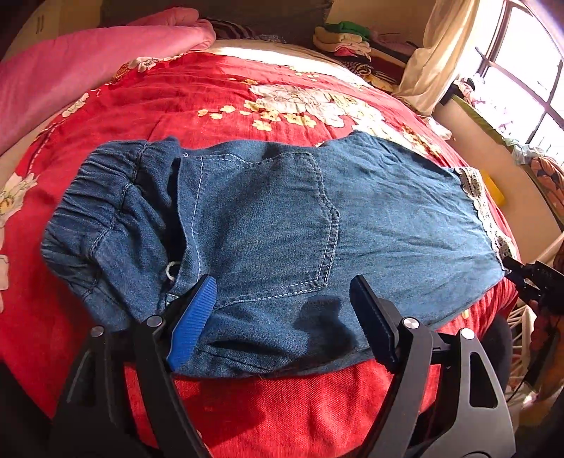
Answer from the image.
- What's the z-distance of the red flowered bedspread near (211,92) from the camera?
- The red flowered bedspread near (211,92) appears at a camera distance of 25.5 cm.
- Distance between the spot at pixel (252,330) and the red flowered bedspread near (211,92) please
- The spot at pixel (252,330) and the red flowered bedspread near (211,92) are 29.9 cm apart.
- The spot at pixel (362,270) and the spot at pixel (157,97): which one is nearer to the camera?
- Looking at the spot at pixel (362,270) and the spot at pixel (157,97), what sits nearer the lens is the spot at pixel (362,270).
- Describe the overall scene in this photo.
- A denim garment lies across a bed with a floral cover, and black gripper jaws reach in from the bottom and the right edge. A pink pillow lies at the upper left, and a pile of folded fabrics sits near a curtain in the background. Daylight comes in through a window at the upper right.
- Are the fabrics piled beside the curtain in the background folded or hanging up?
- They are folded and stacked in a pile.
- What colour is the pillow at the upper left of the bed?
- The pillow is pink.
